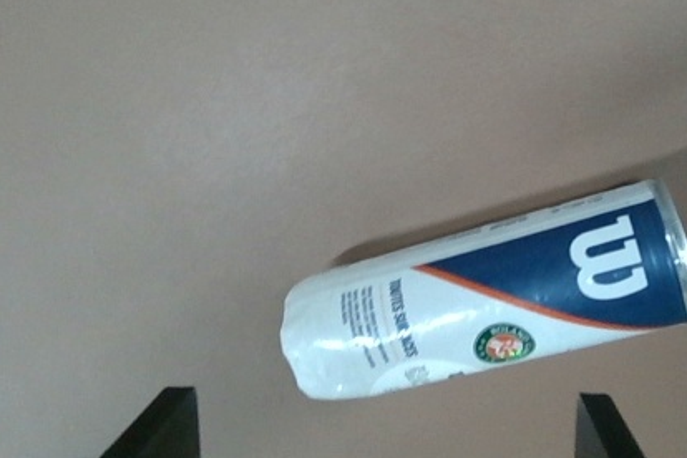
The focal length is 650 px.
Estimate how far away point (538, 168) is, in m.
0.361
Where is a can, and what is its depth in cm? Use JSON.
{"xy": [586, 271], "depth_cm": 29.9}
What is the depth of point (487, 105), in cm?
35.5
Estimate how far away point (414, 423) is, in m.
0.422
